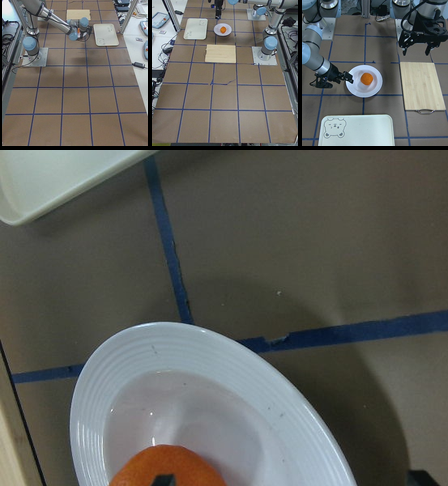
Before grasping the plate at (267, 392), what lateral and vertical alignment move is needed, in cm? Answer in a sentence.
To line the gripper up with the plate at (267, 392), it should move 1 cm left and 3 cm up.
Forward gap along the gripper's axis between gripper tips and the plate at (267, 392), in cm? Answer in a sentence.
The fingertips would come level with the plate at (267, 392) after a forward move of 4 cm.
